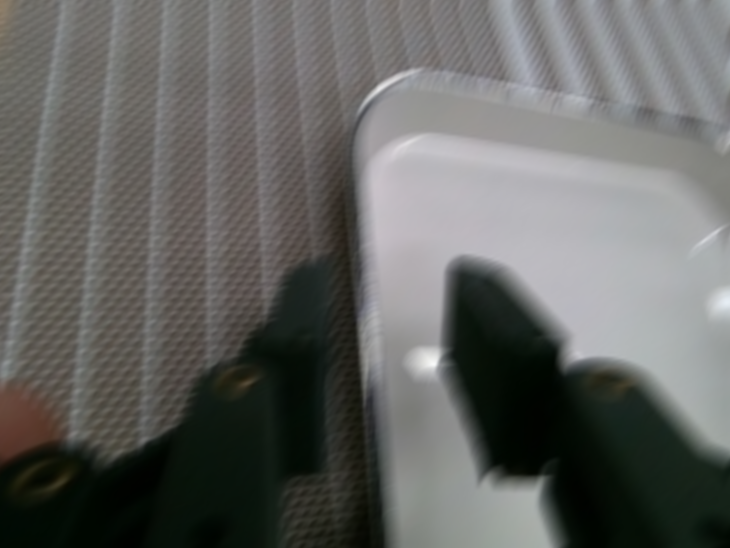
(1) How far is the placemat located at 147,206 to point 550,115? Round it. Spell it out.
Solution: twelve centimetres
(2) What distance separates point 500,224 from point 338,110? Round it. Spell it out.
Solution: six centimetres
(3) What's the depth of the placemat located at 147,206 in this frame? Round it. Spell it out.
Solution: eleven centimetres
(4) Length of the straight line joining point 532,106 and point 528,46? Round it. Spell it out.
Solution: five centimetres
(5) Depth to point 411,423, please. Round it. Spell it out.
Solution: twelve centimetres
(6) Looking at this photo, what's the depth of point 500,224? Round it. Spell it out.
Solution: fifteen centimetres
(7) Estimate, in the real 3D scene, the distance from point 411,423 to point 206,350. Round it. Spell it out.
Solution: five centimetres
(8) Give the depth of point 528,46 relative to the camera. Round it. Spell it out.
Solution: eighteen centimetres
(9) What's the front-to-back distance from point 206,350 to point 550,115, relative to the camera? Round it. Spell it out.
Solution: four centimetres
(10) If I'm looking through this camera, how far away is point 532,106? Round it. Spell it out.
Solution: fifteen centimetres
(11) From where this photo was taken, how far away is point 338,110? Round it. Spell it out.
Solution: fourteen centimetres
